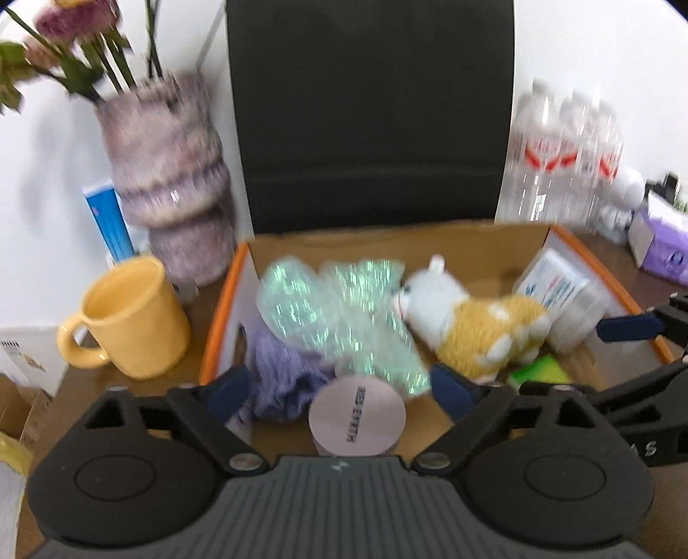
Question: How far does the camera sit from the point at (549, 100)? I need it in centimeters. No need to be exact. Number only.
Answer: 29

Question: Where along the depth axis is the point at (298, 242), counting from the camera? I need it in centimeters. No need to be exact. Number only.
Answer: 29

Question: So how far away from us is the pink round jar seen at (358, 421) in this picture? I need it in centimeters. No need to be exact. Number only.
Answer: 17

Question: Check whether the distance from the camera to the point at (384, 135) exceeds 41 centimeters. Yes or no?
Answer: no

